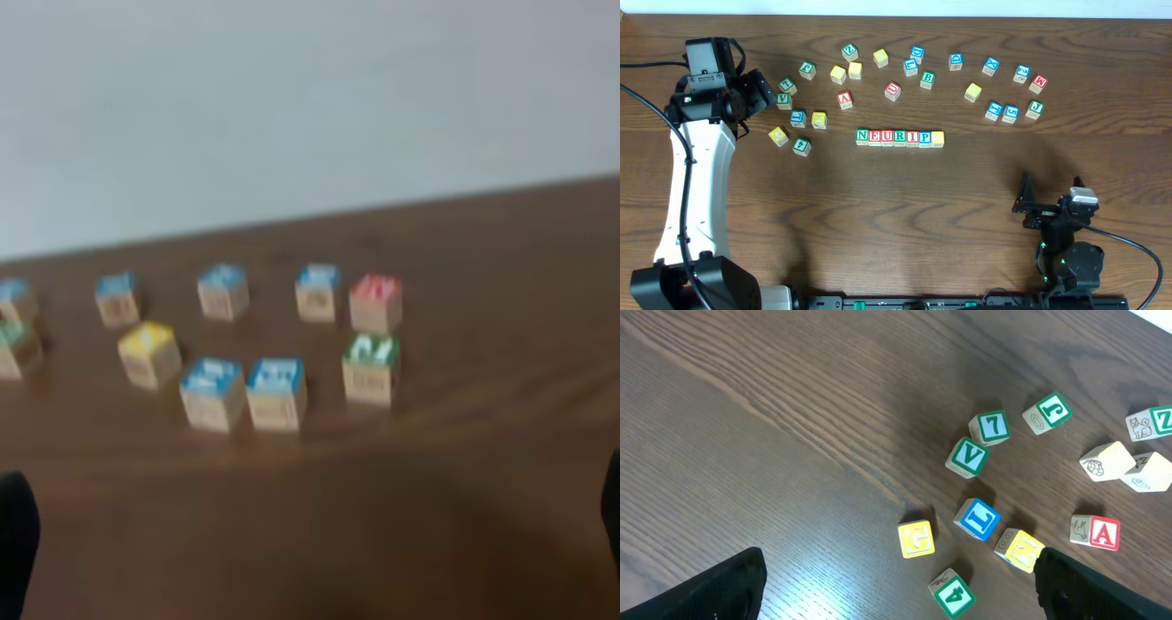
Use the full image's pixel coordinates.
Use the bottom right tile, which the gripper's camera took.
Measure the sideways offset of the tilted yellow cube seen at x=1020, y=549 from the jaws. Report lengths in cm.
Just about 11.6 cm right.
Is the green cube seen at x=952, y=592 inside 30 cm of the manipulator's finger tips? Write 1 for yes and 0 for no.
1
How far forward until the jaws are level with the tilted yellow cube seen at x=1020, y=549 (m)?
0.131 m.
